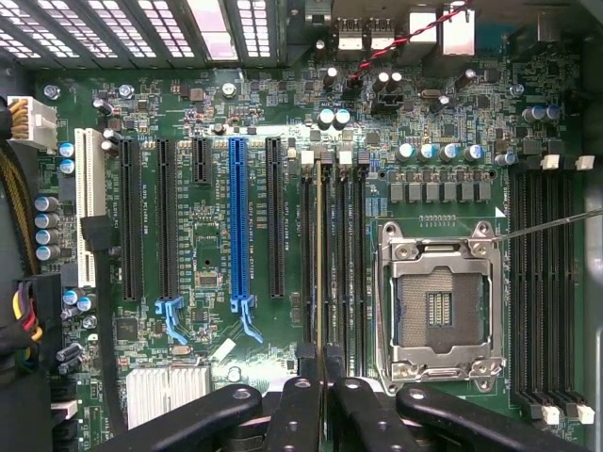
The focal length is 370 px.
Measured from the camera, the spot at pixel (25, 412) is 7in away.
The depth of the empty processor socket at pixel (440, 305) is 9in.
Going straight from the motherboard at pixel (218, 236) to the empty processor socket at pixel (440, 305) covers 5in.
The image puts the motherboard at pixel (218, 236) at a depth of 8in.
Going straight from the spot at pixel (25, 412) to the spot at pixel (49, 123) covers 6in.
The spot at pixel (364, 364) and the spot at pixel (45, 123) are 9in apart.
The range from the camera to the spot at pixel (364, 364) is 8in.
